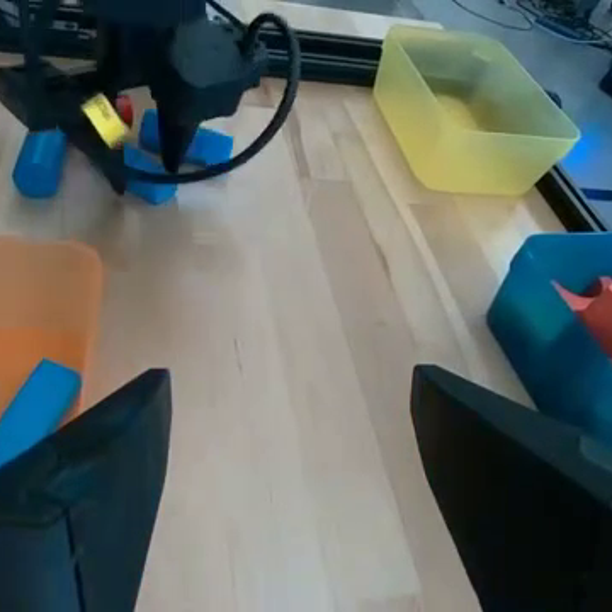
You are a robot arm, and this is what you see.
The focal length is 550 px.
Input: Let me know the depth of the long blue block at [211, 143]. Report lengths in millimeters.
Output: 440 millimeters.
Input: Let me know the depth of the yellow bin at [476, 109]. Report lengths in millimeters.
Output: 583 millimeters.
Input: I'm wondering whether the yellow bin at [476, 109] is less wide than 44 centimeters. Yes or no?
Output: Yes.
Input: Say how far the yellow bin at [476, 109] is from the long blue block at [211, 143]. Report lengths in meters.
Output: 0.322 meters.
